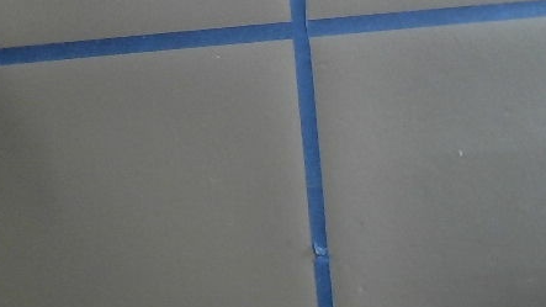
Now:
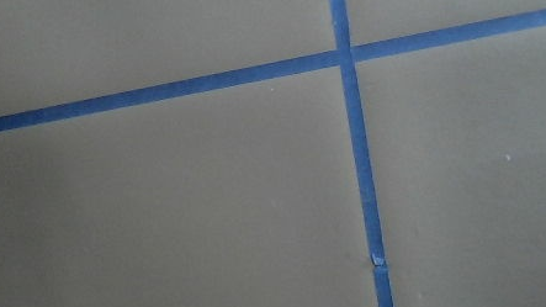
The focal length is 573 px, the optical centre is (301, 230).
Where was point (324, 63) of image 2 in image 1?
[277, 35]
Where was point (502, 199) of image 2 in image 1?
[451, 195]
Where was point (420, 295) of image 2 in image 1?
[361, 289]
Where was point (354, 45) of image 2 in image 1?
[310, 18]
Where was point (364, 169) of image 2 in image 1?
[311, 153]
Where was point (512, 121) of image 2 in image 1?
[467, 115]
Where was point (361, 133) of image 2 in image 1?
[311, 114]
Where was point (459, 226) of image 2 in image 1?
[405, 220]
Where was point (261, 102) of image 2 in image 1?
[206, 71]
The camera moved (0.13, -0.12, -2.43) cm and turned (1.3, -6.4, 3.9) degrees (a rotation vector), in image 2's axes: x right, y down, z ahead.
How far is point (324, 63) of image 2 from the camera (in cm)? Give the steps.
In image 1: (277, 35)
Lens distortion: small
Corrected for the turn = (277, 35) rotated by (-1.3, 6.4, -3.9) degrees = (328, 49)
Shift in y = 49 − 63 = -14 px
Pixels from centre = 49 − 230 = -181 px
Depth = (focal length × move down − pixels from centre × move ahead) ÷ shift = (573 × (-0.12) − (-181) × (-2.43)) ÷ (-14) = (-68.76 − 439.83) ÷ (-14) = -508.59 ÷ (-14) = 36.3 cm
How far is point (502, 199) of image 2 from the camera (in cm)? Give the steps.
In image 1: (451, 195)
Lens distortion: small
Corrected for the turn = (451, 195) rotated by (-1.3, 6.4, -3.9) degrees = (519, 194)
Shift in x = 519 − 502 = 17 px
Pixels from centre = 519 − 301 = 218 px
Depth = (focal length × move right − pixels from centre × move ahead) ÷ shift = (573 × 0.13 − 218 × (-2.43)) ÷ 17 = (74.49 − (-529.74)) ÷ 17 = 604.23 ÷ 17 = 35.5 cm
